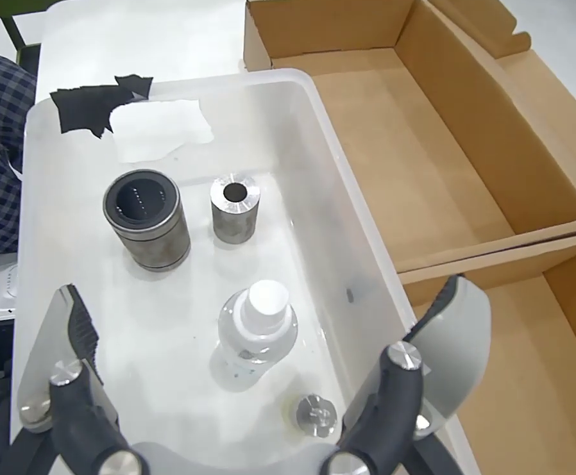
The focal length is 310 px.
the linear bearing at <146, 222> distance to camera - 0.191 m
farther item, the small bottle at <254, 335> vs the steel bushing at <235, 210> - the steel bushing
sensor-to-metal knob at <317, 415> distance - 0.200 m
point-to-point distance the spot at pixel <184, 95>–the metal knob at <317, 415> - 0.240 m
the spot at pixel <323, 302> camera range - 0.252 m
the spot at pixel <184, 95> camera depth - 0.215 m
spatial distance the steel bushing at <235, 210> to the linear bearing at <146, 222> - 0.064 m
